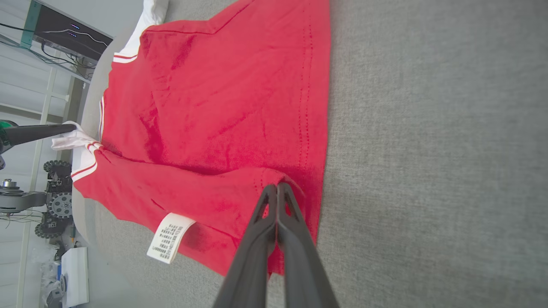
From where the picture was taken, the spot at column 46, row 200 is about 1.52 metres away.
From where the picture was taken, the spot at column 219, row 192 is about 0.14 metres away.
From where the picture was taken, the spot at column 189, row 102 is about 0.19 metres away.
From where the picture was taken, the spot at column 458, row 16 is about 0.10 metres away.
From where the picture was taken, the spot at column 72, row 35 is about 1.14 metres away.
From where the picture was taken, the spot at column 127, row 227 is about 0.28 metres away.
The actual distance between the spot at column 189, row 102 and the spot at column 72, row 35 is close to 1.56 metres.
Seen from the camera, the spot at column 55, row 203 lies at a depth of 1.39 metres.
